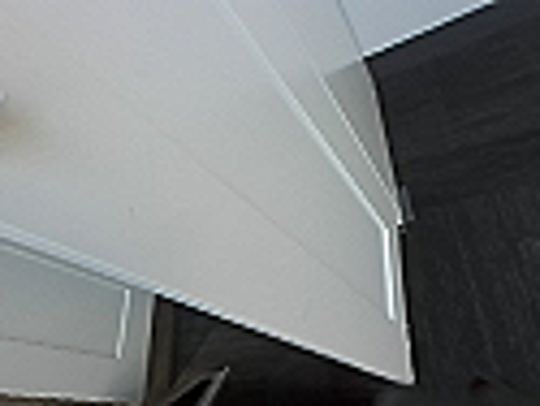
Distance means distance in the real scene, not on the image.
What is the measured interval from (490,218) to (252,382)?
0.72m

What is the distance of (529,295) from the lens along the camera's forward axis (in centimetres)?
74.9

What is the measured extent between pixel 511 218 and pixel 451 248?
0.15 m

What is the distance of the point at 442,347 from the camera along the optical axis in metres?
0.79

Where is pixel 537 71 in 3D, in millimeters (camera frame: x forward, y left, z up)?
(962, -704, 347)

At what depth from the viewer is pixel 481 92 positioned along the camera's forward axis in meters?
1.02

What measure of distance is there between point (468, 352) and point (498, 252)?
227 millimetres

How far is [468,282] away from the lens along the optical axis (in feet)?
2.68

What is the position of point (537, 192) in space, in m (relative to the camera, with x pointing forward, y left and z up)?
(0.826, -0.606, 0.025)

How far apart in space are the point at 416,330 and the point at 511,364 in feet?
0.61

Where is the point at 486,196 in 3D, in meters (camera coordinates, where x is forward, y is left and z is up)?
(0.883, -0.518, 0.016)

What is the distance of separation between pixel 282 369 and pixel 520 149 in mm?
804

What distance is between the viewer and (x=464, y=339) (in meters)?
0.78

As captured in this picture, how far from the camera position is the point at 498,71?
1.02 metres

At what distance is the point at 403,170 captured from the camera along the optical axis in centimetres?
103.0

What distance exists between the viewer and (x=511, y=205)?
0.84 m

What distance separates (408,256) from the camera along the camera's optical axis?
915 mm
